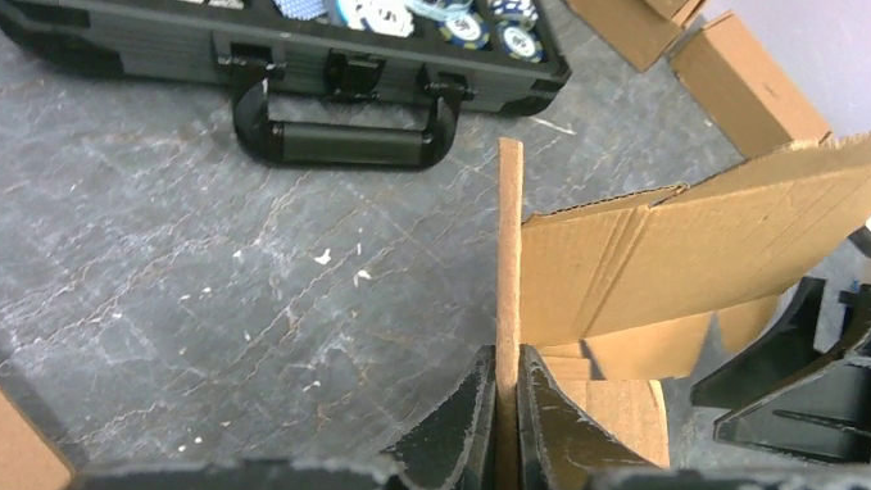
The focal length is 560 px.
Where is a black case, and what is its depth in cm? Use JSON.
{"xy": [107, 31], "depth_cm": 27.0}
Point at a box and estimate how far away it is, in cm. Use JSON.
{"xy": [639, 12], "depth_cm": 53.0}
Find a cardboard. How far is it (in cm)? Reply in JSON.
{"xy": [756, 104], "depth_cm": 57.2}
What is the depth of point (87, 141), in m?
0.290
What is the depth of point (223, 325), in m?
0.286
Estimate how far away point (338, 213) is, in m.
0.343
